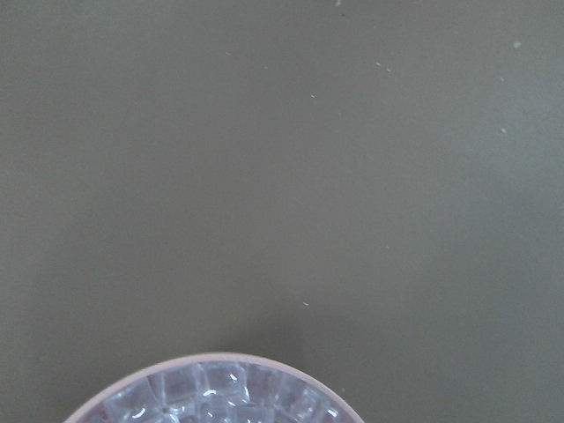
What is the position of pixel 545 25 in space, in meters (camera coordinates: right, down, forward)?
(0.241, -0.174, 0.374)

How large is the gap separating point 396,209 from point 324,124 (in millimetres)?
90

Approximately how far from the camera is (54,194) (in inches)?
11.66

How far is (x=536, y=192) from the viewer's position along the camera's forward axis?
0.355 m

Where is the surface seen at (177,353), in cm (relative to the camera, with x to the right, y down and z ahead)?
(-7.6, 10.2, 29.8)

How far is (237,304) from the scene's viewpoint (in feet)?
1.010

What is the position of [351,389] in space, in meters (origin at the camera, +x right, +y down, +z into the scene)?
(0.053, 0.134, 0.314)

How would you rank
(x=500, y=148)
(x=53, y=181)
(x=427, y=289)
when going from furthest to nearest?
(x=500, y=148), (x=427, y=289), (x=53, y=181)

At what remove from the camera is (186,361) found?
206 mm

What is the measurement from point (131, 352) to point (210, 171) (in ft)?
0.472

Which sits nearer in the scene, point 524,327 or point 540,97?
point 524,327

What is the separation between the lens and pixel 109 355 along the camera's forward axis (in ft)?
0.954

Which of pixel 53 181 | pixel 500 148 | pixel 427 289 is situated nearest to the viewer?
pixel 53 181

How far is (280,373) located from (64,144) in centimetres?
22.4

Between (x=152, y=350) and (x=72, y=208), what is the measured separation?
11.8cm

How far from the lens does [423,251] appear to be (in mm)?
334

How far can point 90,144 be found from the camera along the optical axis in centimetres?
30.3

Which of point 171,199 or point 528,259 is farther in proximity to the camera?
point 528,259

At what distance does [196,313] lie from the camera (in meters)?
0.303

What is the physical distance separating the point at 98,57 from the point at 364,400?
33.1 centimetres

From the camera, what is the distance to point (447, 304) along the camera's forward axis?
33.3 centimetres

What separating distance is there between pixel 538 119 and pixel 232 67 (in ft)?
0.893
